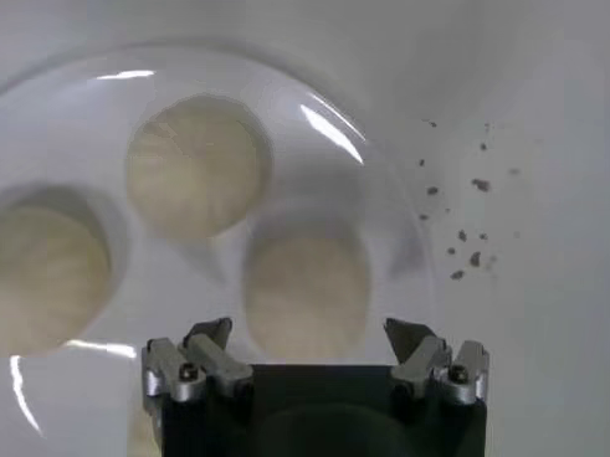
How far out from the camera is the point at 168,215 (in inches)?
9.95

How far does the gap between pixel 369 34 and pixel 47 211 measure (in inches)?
9.55

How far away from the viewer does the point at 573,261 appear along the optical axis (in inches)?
12.45

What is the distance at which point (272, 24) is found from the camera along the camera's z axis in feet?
0.902

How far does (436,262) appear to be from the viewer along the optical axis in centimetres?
29.2

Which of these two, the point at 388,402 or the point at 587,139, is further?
the point at 587,139

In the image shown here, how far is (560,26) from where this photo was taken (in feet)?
1.064

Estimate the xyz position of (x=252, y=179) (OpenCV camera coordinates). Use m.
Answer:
(-0.034, -0.032, 0.263)

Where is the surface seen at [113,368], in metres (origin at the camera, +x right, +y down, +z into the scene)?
(-0.117, 0.085, 0.243)

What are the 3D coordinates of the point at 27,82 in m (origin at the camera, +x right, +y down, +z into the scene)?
(-0.158, -0.083, 0.225)

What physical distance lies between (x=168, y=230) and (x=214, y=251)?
0.103 feet

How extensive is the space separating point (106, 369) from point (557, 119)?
0.367 metres

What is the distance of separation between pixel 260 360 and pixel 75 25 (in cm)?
24.3

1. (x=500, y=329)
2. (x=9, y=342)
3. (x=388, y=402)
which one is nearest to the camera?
(x=388, y=402)

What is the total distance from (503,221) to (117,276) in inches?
10.67

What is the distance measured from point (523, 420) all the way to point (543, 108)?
23.4cm

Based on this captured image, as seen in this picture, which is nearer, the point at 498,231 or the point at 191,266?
the point at 191,266

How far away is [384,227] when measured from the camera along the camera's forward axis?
0.918ft

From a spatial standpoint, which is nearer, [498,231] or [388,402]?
[388,402]

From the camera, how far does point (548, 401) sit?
1.007ft

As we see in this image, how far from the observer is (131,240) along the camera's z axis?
24.8cm

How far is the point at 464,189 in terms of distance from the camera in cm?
29.9

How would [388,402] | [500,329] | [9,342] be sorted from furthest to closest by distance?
[500,329], [9,342], [388,402]
